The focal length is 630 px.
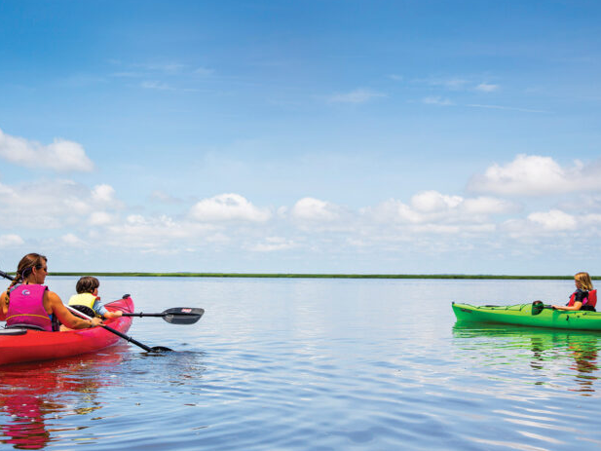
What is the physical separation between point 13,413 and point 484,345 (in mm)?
13384

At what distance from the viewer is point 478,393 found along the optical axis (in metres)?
10.6

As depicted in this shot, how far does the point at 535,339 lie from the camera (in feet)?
66.4

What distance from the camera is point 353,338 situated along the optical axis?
20.0 m

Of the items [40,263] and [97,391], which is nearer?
[97,391]

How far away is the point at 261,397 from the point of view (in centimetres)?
1005

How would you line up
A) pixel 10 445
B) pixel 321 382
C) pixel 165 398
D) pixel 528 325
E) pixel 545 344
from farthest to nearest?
pixel 528 325, pixel 545 344, pixel 321 382, pixel 165 398, pixel 10 445

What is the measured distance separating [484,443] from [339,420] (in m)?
2.03

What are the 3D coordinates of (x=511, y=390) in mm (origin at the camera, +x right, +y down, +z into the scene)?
(3661, 2850, 10886)

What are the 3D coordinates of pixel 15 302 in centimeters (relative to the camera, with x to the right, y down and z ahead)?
(-579, 156, 1287)

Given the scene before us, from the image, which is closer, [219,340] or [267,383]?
[267,383]

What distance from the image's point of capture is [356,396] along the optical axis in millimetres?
10226

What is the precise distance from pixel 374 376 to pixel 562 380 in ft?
11.7

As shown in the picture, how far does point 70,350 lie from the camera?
46.7 feet

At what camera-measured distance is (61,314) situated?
13312 mm

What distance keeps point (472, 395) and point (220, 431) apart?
458cm

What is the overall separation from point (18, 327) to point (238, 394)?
5.22 metres

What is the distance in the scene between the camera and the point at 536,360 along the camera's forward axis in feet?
49.2

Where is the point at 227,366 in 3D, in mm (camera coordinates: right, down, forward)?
(-1566, 3038, 13602)

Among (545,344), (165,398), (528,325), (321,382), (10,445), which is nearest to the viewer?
(10,445)

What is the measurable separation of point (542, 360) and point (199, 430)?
10.1 metres

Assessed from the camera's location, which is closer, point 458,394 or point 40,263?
point 458,394

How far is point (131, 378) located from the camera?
1200 cm
